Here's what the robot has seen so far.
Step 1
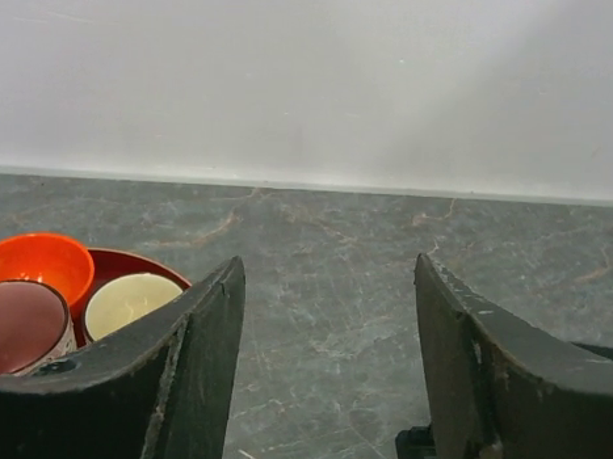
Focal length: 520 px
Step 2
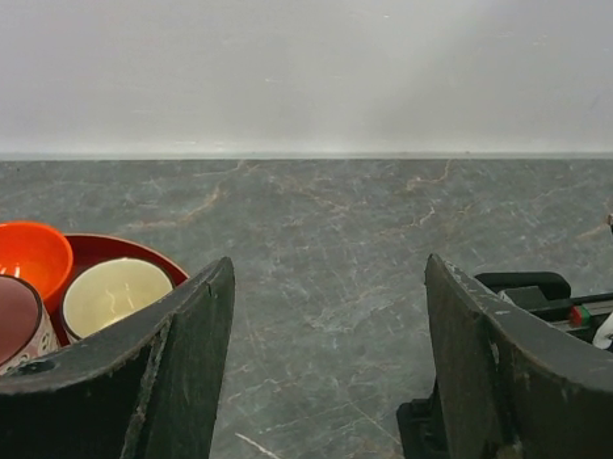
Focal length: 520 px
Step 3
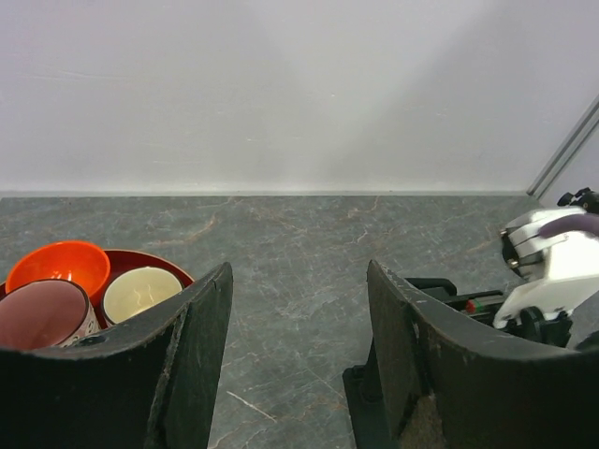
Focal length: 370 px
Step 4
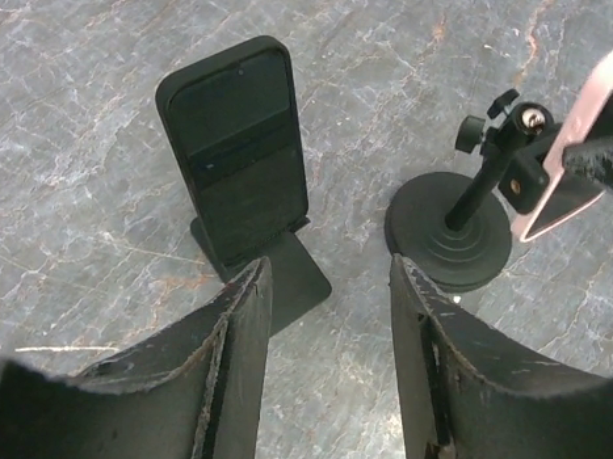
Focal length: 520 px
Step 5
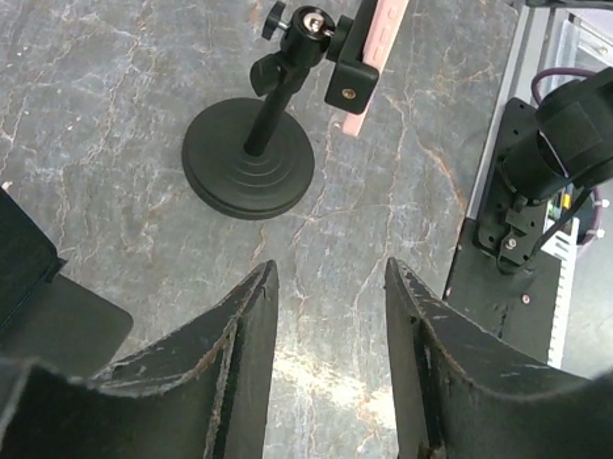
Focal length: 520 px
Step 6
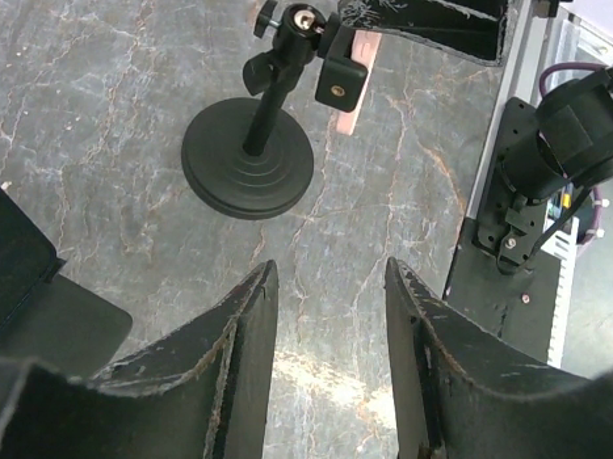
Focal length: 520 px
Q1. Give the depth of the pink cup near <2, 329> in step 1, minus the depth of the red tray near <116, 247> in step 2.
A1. -6.5 inches

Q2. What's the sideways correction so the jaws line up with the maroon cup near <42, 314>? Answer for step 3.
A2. left by 9.9 inches

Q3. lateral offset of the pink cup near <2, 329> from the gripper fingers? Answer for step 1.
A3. left by 9.5 inches

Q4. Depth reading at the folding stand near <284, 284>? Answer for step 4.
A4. 16.2 inches

